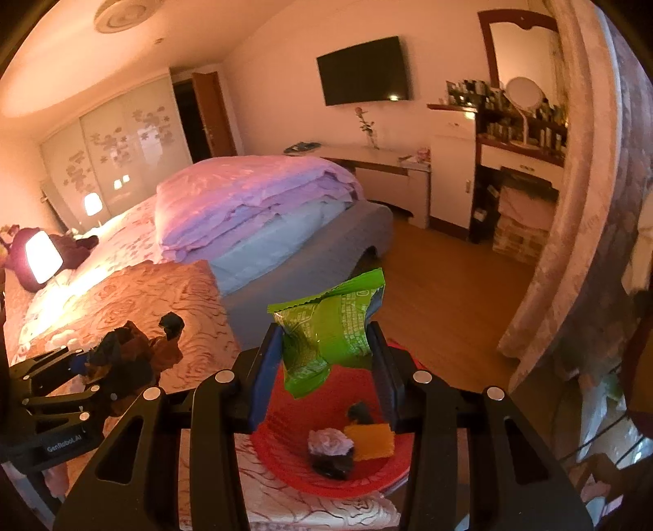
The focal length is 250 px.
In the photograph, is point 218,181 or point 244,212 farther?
point 218,181

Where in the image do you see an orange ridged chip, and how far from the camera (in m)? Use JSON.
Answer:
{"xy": [369, 441], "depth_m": 0.314}

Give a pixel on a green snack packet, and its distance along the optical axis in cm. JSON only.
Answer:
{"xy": [331, 331], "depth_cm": 10.3}

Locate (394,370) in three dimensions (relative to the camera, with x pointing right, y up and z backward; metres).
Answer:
(0.024, -0.035, -0.079)

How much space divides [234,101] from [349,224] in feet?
12.560

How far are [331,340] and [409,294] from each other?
108.0 centimetres

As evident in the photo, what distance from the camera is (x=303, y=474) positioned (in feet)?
0.708

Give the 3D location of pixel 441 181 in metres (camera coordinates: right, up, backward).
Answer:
(0.673, 0.504, -1.267)

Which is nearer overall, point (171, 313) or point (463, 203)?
point (171, 313)

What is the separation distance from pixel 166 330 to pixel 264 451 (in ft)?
0.519

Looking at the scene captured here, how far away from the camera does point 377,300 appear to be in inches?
4.55

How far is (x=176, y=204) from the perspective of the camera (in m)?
0.891

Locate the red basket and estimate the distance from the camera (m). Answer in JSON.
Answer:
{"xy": [286, 441], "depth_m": 0.302}

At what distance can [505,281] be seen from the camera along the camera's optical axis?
3.375 feet

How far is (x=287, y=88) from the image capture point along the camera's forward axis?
7.660 feet

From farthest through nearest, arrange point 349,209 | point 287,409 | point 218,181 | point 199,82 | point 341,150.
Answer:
point 199,82, point 341,150, point 349,209, point 218,181, point 287,409

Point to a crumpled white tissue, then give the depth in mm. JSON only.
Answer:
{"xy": [329, 441], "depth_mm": 310}

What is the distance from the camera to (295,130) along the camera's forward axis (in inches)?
105.56

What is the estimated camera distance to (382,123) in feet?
5.791

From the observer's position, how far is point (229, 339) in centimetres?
37.3

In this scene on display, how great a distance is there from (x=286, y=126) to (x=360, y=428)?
3222mm
